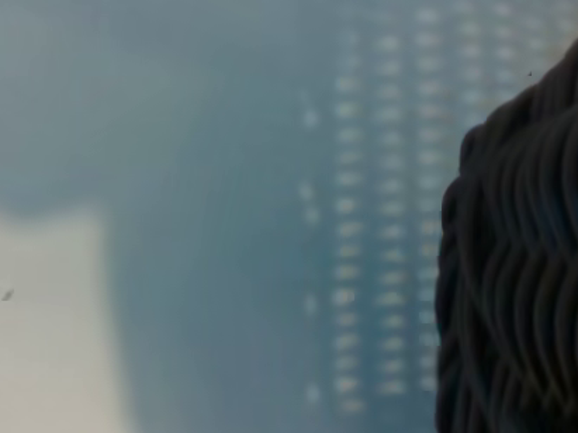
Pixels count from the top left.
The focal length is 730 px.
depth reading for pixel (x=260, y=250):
14.9 centimeters
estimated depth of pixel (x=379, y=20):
15.7 centimeters
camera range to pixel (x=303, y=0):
15.0 centimeters
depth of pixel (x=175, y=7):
13.9 centimeters
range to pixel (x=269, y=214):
14.9 centimeters
